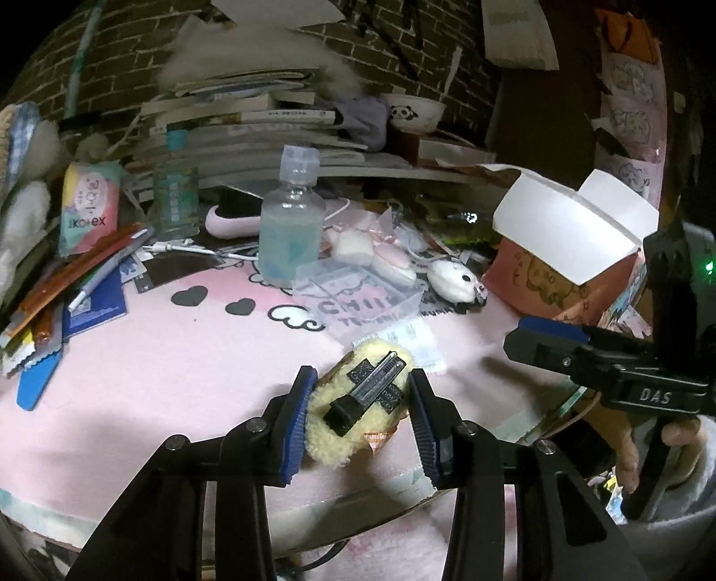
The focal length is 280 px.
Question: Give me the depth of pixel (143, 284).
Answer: That's 169 millimeters.

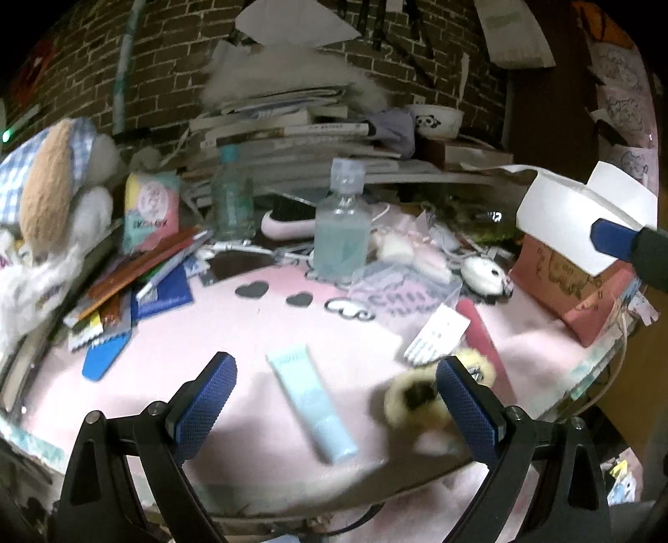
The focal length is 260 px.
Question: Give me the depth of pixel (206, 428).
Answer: That's 76 millimeters.

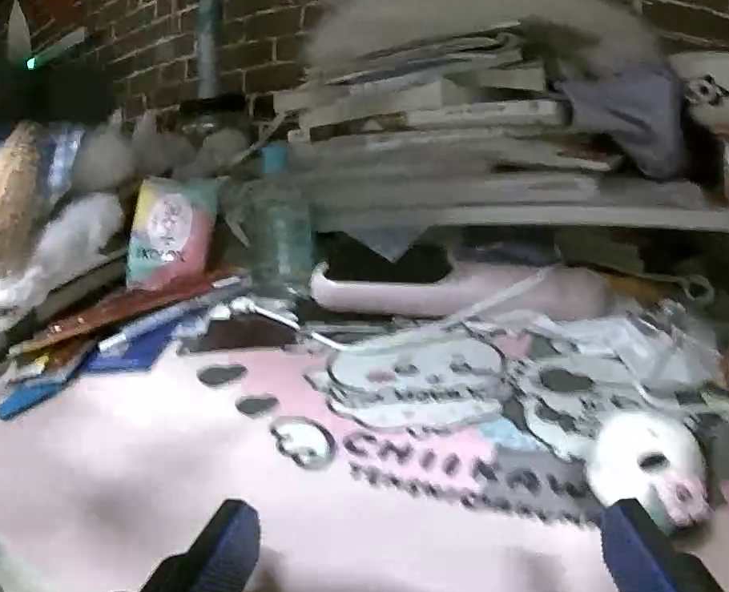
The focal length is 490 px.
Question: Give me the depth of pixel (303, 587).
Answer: That's 139 millimeters.

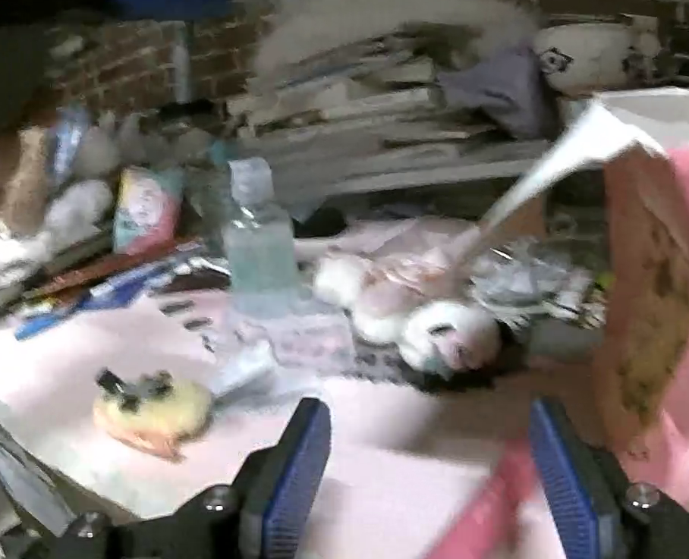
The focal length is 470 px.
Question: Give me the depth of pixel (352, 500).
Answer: That's 160 millimeters.

